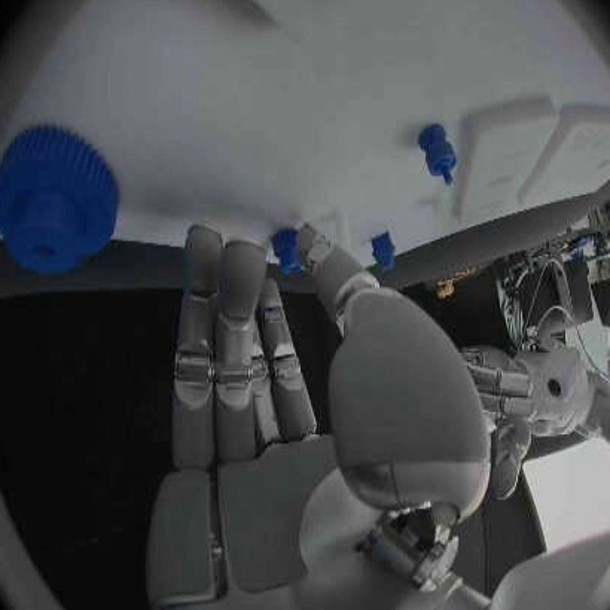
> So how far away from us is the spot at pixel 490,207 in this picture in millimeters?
126 millimetres
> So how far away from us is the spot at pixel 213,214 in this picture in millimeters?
100 millimetres
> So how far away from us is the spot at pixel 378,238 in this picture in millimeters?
170 millimetres
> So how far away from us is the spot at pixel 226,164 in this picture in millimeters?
72 millimetres
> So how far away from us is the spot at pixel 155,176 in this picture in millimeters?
63 millimetres
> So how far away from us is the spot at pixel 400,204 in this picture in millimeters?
126 millimetres
